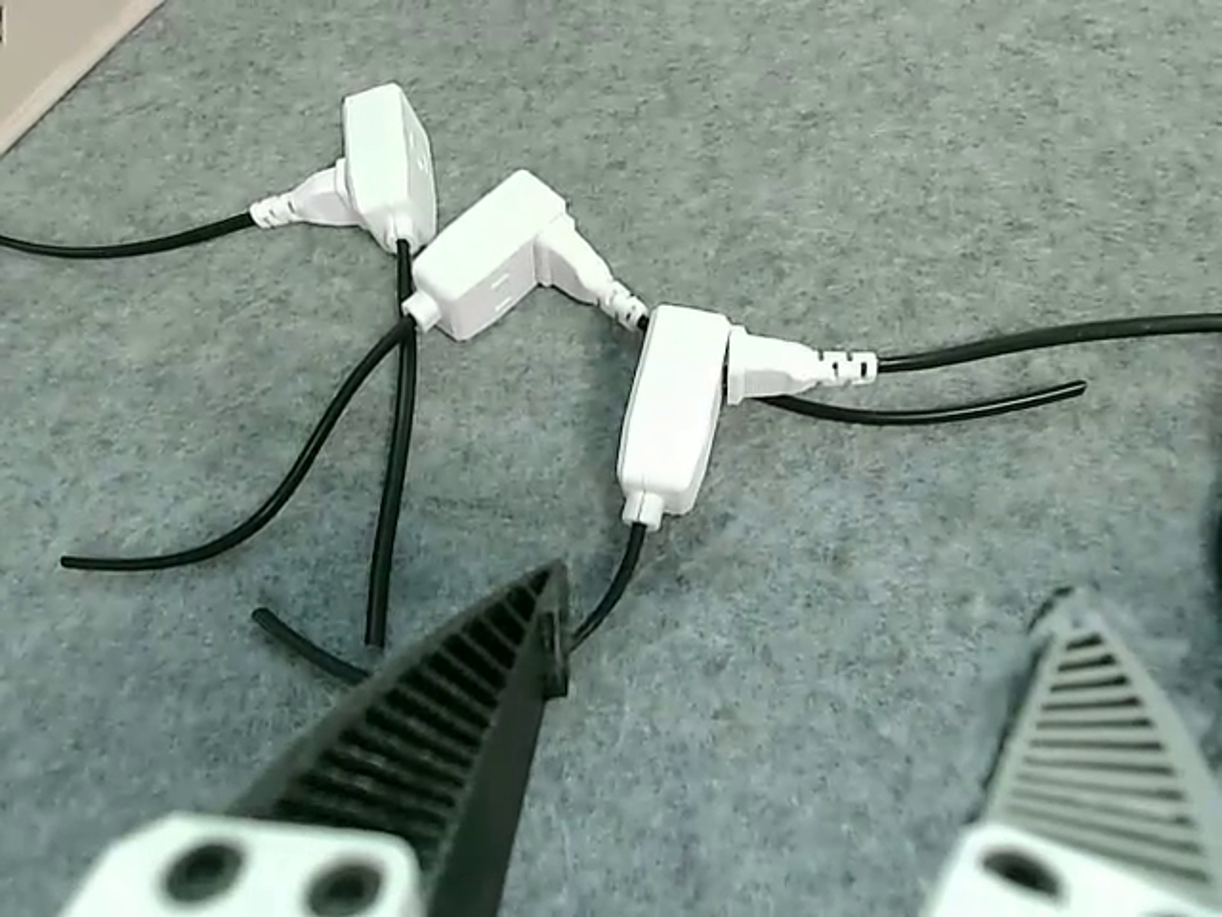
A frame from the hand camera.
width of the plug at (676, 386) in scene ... 2.1 centimeters.
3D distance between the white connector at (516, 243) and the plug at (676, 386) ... 7.2 centimeters.
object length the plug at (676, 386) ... 5.5 centimeters.
